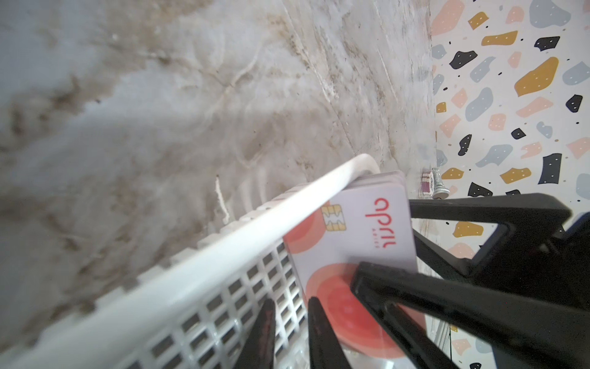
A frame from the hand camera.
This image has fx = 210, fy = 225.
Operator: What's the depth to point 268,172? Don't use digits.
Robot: Eleven centimetres.
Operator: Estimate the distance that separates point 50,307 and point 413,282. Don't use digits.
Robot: Eleven centimetres.
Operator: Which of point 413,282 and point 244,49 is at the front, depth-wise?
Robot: Point 413,282.
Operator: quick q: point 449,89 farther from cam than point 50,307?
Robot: Yes.
